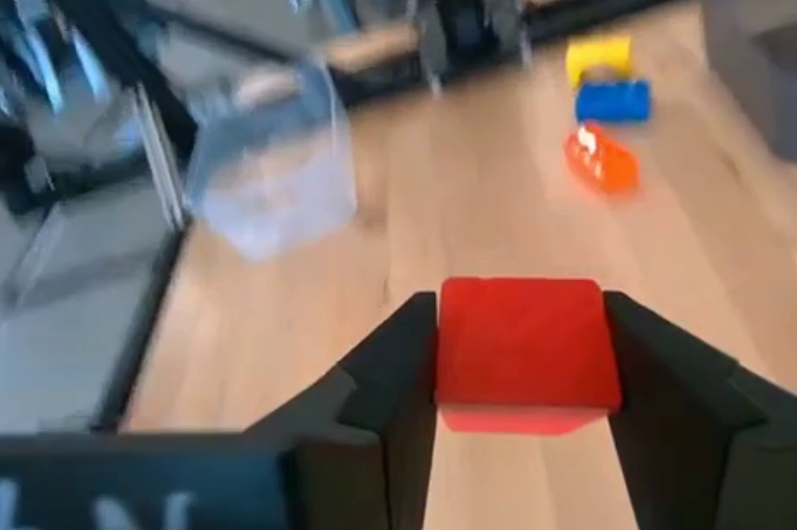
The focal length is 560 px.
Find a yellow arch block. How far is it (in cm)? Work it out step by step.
Location: (595, 52)
Endpoints: (566, 65), (630, 54)
Size in the image = √((630 - 566)² + (65 - 54)²) = 65 px
Actual size ≈ 6.2 cm
Depth = focal length · actual size / size in the image = 560 · 6.2 / 65 = 53.4 cm
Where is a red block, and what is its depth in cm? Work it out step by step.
Location: (526, 358)
Endpoints: (528, 280), (528, 415)
Size in the image = 415 - 280 = 135 px
Actual size ≈ 2.3 cm
Depth = focal length · actual size / size in the image = 560 · 2.3 / 135 = 9.5 cm
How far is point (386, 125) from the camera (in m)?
0.62
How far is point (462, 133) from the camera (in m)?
0.57
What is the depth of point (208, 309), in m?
0.51
